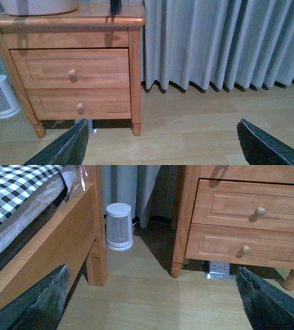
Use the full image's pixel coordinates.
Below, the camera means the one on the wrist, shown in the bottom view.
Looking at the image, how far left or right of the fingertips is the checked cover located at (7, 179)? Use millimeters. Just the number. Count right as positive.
-185
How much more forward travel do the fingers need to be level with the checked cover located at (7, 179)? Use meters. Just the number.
0.213
